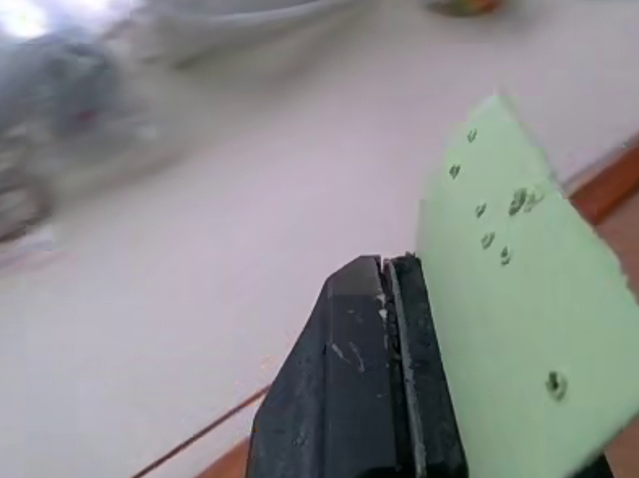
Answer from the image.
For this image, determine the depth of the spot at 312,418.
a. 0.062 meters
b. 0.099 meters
a.

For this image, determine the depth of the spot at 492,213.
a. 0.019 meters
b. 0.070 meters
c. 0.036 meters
b.

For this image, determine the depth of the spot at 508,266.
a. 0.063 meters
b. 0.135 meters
a.

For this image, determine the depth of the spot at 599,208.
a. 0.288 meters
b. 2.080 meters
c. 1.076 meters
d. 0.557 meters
a.

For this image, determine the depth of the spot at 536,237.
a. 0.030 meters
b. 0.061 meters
b.

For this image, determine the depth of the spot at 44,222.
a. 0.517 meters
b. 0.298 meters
b.

